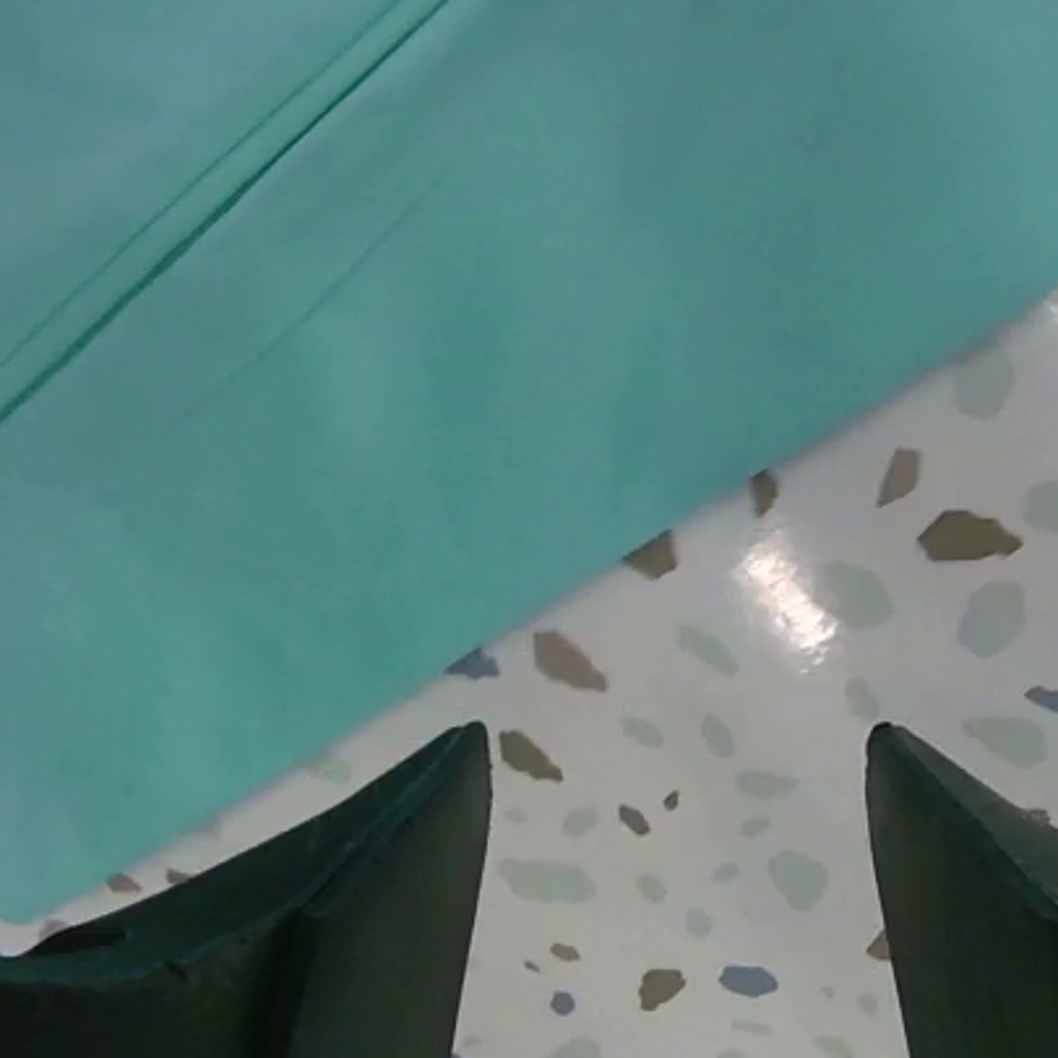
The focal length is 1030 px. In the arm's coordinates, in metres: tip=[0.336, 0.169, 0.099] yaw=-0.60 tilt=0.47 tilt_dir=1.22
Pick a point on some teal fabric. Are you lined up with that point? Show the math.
Teal fabric: at (285, 332)
Going straight down, the gripper lands at: (729, 553)
Gap right in the image ~ -0.096 m
Gap up in the image ~ 0.047 m
Image right, in the arm's axes = (cos(yaw), sin(yaw)) = (cos(-0.60), sin(-0.60)) = (0.825, -0.565)
Image up, in the arm's axes = (-sin(yaw), cos(yaw)) = (0.565, 0.825)
Move = gap right * image right + gap up * image up = -0.096 * (0.825, -0.565) + 0.047 * (0.565, 0.825) = (-0.053, 0.093) m
Goal = tip + move = (0.336, 0.169) + (-0.053, 0.093) = (0.283, 0.262) m
Distance to move = sqrt((-0.053)**2 + 0.093**2) = 0.107 m
Lined up (within 0.02 m)? 0.107 >= 0.02, so no
